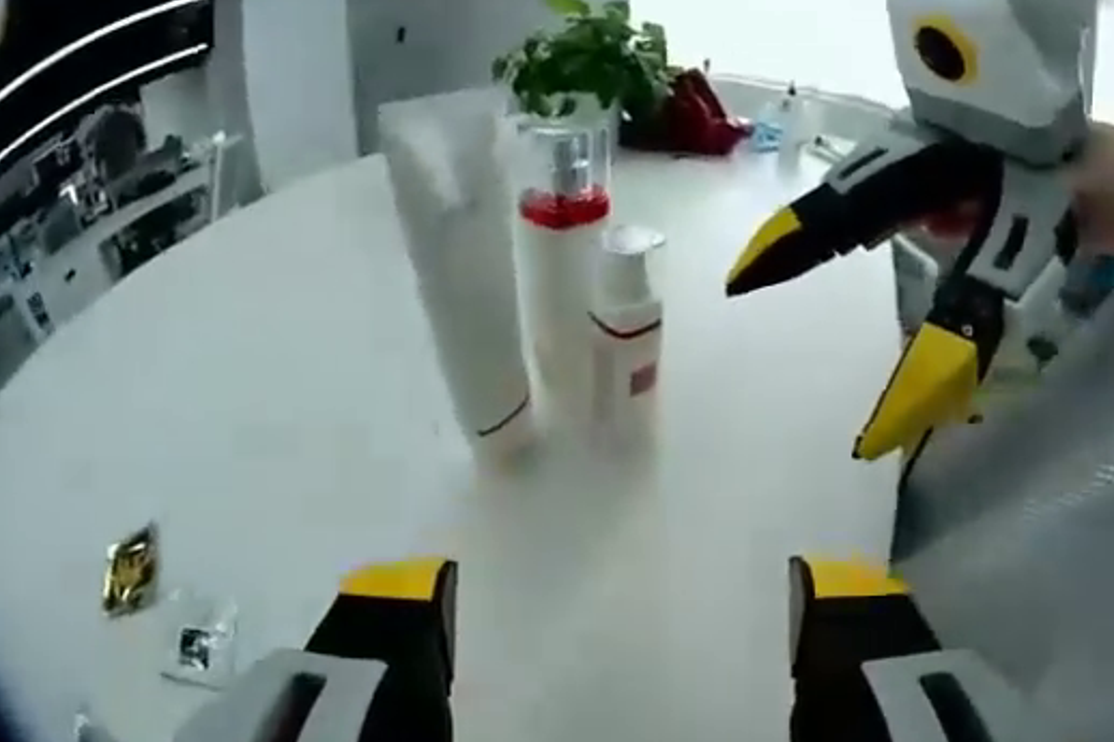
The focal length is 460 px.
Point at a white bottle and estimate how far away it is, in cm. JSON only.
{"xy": [626, 310], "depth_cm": 19.7}
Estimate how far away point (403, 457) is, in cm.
24.2
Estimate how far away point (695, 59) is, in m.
1.969
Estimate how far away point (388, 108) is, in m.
0.121
